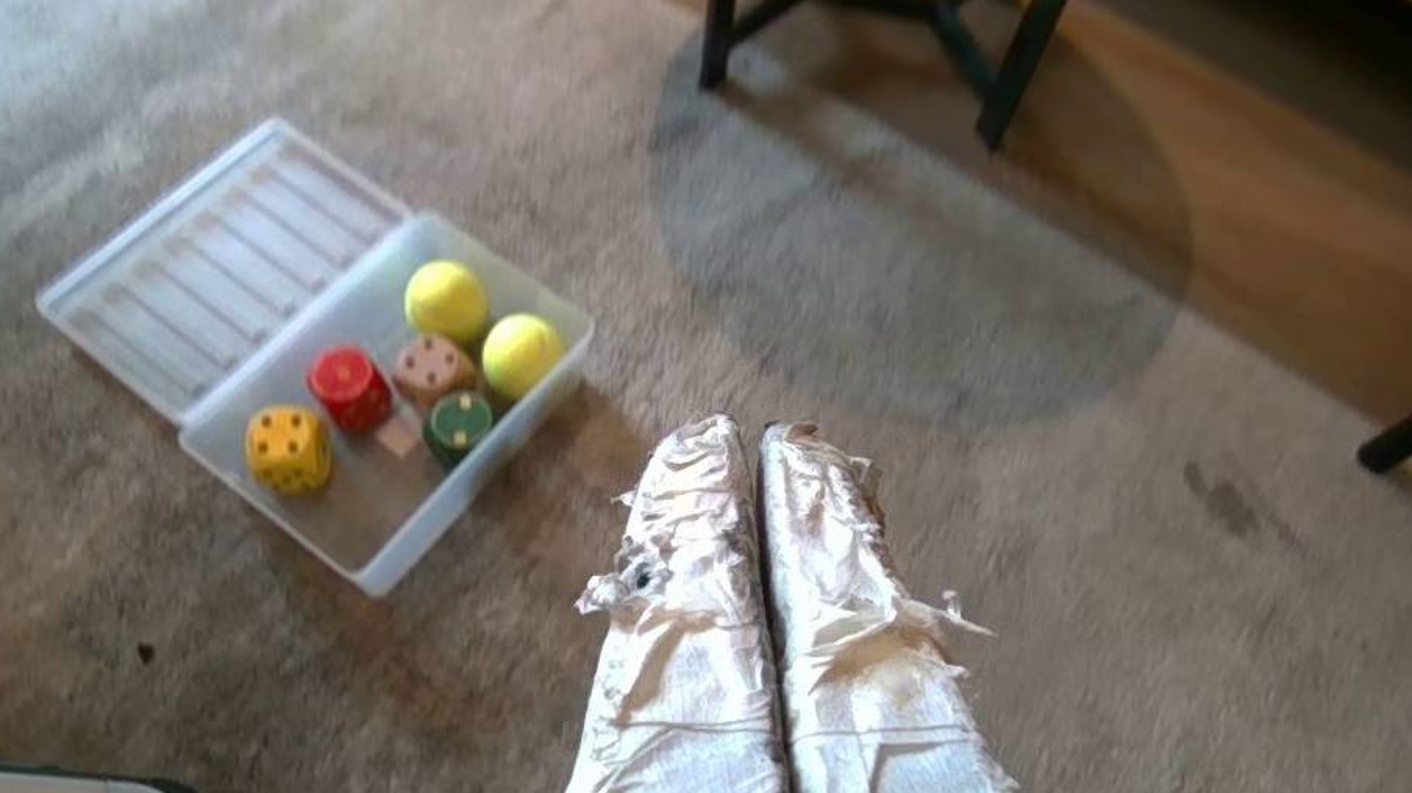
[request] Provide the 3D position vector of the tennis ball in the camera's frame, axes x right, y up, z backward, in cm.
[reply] [-10.9, 13.7, -78.7]
